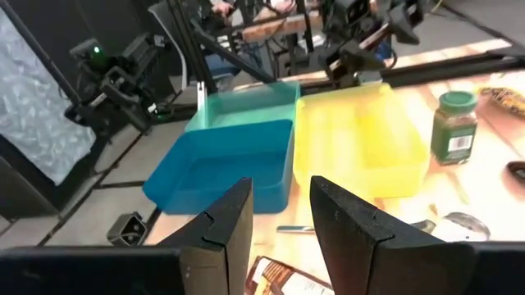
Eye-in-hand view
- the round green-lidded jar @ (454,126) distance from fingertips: 14.7 inches
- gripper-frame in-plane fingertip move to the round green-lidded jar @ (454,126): right: 10.3 inches, down: 1.9 inches
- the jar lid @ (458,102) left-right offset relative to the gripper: right: 10.1 inches
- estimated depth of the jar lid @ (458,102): 14.2 inches
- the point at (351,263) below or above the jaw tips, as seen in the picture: below
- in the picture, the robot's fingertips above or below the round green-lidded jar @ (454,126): below
